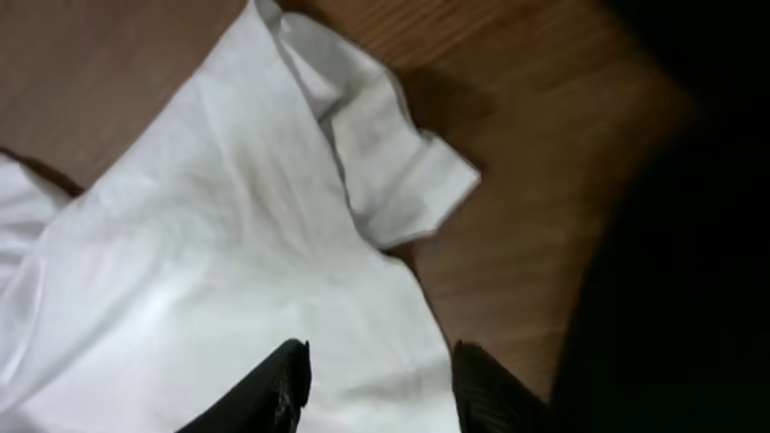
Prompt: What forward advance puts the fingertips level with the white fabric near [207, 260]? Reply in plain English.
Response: 4.9 inches more.

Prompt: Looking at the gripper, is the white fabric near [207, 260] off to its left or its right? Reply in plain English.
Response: I'm going with left.

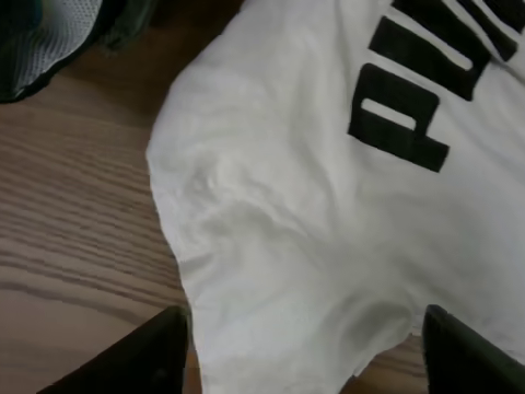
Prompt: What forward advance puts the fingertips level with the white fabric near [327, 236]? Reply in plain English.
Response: 6.1 inches more.

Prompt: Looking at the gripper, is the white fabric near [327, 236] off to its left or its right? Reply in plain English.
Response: I'm going with right.

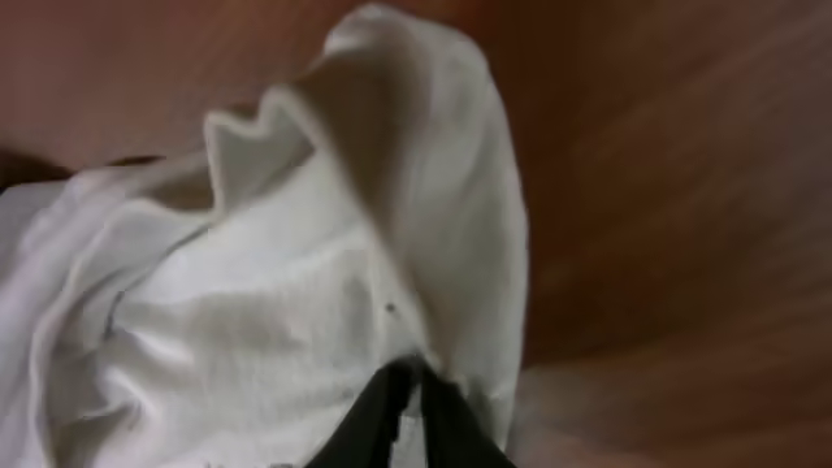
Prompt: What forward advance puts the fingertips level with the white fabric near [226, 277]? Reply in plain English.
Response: 1.2 inches more.

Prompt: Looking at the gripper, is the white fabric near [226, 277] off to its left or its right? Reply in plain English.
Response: I'm going with left.

